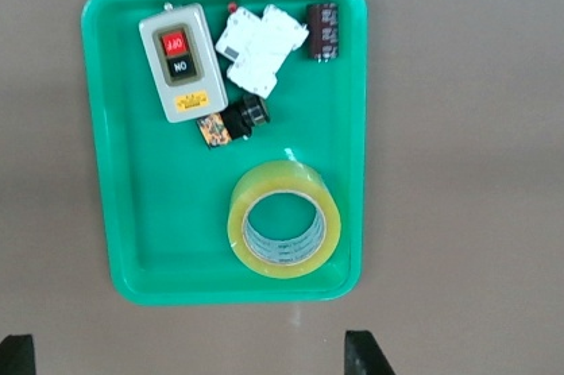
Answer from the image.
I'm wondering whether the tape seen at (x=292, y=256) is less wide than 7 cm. nope
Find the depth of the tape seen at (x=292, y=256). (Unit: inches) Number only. 21.1
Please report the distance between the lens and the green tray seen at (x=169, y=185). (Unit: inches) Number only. 21.8
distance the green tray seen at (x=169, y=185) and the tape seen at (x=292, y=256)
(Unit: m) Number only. 0.147
